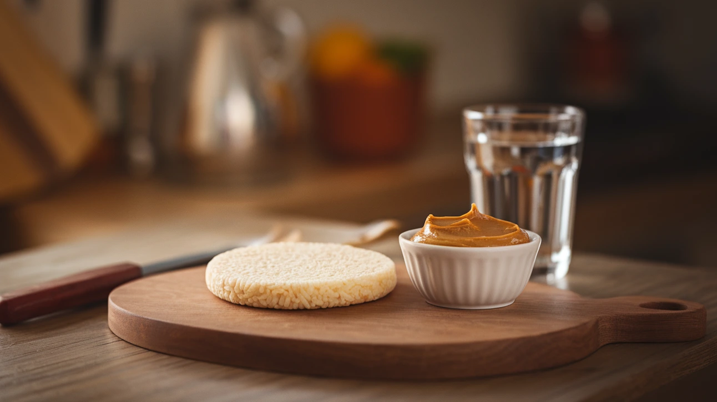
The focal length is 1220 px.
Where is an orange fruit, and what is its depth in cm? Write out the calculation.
Position in the image: (339, 51)
Opposite edges: (311, 68), (365, 36)
Size in pixels = √((365 - 311)² + (68 - 36)²) = 63 px
Real size ≈ 7.3 cm
Depth = focal length × real size / size in pixels = 1220 × 7.3 / 63 = 141.4 cm
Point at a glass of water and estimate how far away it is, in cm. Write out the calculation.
Position in the image: (528, 171)
Opposite edges: (505, 105), (564, 276)
Size in pixels = √((564 - 505)² + (276 - 105)²) = 181 px
Real size ≈ 10.5 cm
Depth = focal length × real size / size in pixels = 1220 × 10.5 / 181 = 70.8 cm
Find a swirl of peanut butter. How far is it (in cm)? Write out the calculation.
Position in the image: (469, 230)
Opposite edges: (418, 230), (527, 233)
Size in pixels = √((527 - 418)² + (233 - 230)²) = 109 px
Real size ≈ 5.4 cm
Depth = focal length × real size / size in pixels = 1220 × 5.4 / 109 = 60.4 cm
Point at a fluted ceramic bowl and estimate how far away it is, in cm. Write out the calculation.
Position in the image: (469, 271)
Opposite edges: (405, 267), (529, 273)
Size in pixels = √((529 - 405)² + (273 - 267)²) = 124 px
Real size ≈ 6.0 cm
Depth = focal length × real size / size in pixels = 1220 × 6.0 / 124 = 59.0 cm
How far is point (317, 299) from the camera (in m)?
0.594
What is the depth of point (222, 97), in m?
1.192
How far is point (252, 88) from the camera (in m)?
1.205
